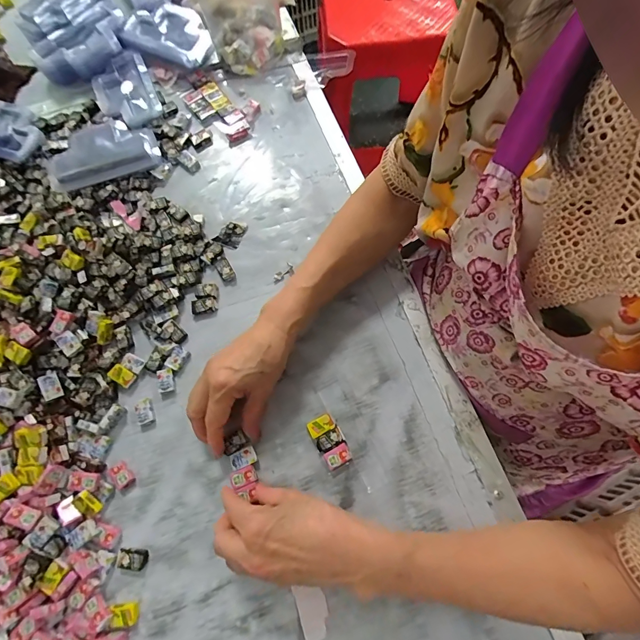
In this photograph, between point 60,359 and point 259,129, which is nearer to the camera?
point 60,359

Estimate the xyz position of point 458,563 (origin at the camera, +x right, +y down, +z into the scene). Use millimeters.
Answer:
(103, 180, 270)

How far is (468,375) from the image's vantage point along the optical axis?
0.370 m

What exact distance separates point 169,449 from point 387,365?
25.3cm

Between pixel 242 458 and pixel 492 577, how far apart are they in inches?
9.41

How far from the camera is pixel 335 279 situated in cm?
38.3

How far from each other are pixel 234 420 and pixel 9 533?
230 mm

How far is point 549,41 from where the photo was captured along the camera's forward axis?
0.194 metres

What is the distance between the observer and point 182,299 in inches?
17.46

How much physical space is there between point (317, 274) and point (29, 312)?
13.07 inches

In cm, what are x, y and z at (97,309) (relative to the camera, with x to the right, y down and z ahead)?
(-26.2, -1.2, 43.0)

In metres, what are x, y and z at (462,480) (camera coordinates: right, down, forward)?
(0.144, 0.162, 0.368)

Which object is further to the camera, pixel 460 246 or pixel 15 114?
pixel 15 114

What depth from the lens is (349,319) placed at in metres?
0.426

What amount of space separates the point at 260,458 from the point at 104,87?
21.56 inches

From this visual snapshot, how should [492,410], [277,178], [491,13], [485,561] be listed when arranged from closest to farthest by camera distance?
[491,13] → [485,561] → [492,410] → [277,178]

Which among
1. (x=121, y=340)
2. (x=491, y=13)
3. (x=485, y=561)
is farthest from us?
(x=121, y=340)

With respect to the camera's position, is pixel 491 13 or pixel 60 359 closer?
pixel 491 13

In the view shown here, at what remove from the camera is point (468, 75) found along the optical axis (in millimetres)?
243

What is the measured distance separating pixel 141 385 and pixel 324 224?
292 mm

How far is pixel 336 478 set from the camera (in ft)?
1.225

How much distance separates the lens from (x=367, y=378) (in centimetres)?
40.3

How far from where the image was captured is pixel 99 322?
1.371 feet
